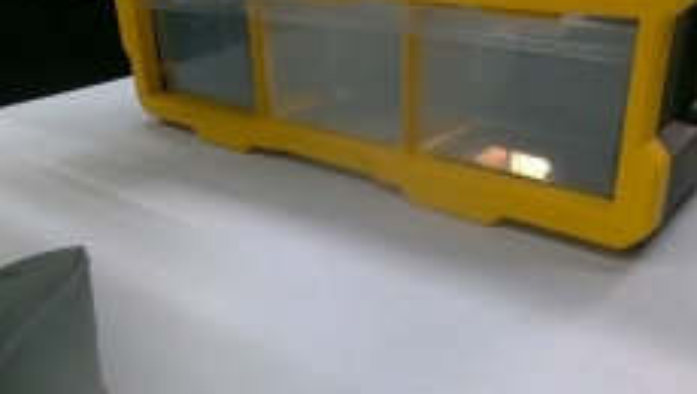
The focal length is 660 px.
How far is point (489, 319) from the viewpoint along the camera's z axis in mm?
263

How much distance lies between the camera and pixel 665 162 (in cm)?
27.7

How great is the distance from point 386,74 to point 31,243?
209mm

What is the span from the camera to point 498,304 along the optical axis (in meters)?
0.27

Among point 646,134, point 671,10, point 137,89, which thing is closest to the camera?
point 671,10

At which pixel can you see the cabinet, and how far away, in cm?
(434, 59), 34.2 cm

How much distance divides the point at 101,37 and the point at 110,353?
1040 millimetres

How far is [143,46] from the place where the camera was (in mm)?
500

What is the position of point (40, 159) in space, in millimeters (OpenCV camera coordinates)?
(-212, -26, 454)

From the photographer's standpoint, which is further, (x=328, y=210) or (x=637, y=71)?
(x=328, y=210)

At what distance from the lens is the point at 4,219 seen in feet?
1.20

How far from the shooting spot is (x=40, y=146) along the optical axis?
0.48 metres

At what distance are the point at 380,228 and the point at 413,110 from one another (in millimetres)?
69

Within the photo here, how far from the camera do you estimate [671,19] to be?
0.26m

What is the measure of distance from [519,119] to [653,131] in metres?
0.07

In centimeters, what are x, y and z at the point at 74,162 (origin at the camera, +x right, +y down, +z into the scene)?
(-18.4, -2.3, 44.4)

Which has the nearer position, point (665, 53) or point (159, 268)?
point (665, 53)

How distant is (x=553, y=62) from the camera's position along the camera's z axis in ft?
0.99
